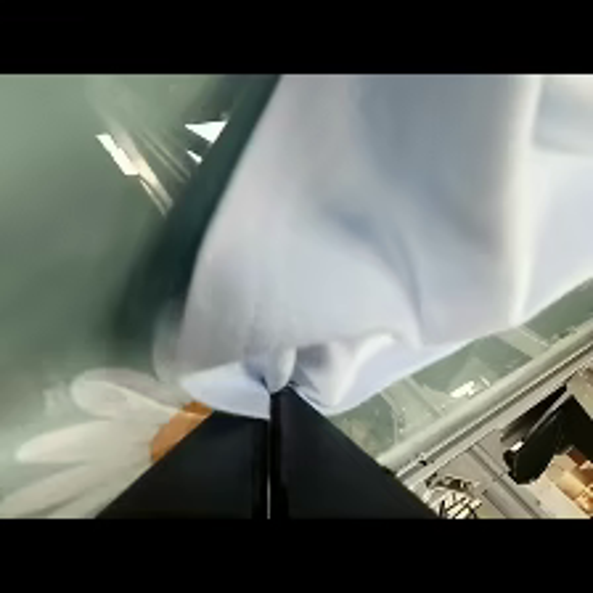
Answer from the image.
The spot at 120,189 sits 10 centimetres from the camera.
The spot at 141,138 sits 10 centimetres from the camera.
The spot at 586,422 sits 62 centimetres from the camera.
